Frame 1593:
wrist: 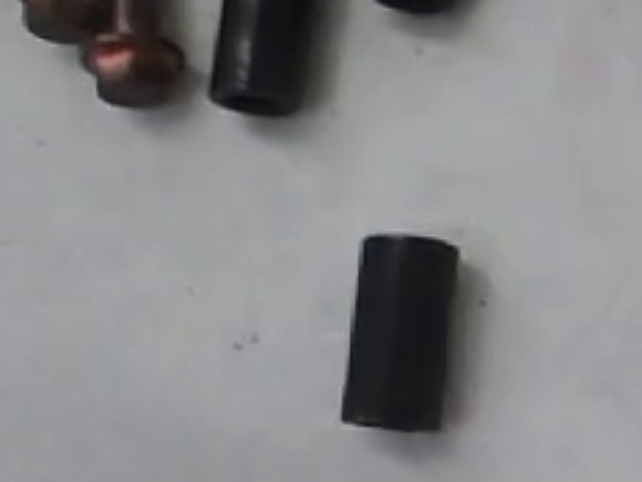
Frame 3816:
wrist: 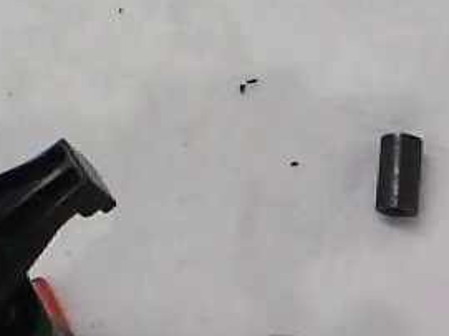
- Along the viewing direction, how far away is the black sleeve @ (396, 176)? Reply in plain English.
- Approximately 33.6 cm.
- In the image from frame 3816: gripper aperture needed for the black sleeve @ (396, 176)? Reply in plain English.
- About 1.8 cm across.
